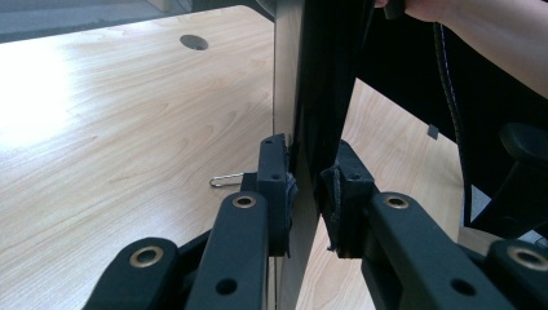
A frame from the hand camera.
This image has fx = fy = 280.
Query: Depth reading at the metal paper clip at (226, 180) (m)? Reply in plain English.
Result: Estimated at 0.320 m.
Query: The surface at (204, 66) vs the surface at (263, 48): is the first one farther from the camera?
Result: no
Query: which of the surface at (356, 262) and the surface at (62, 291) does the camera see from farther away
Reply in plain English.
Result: I'd go with the surface at (356, 262).
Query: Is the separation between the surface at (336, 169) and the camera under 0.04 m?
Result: no
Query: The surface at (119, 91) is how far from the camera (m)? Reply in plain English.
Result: Its depth is about 0.354 m.
